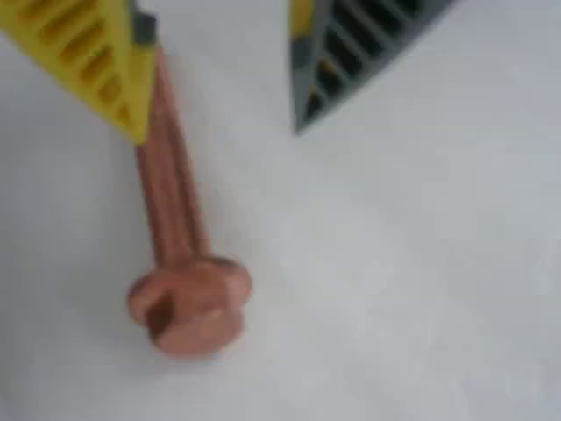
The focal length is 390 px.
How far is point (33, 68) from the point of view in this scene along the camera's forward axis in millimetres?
147

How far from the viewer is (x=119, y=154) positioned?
0.520 ft

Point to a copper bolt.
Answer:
(180, 228)

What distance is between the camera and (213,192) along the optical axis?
16.7 centimetres
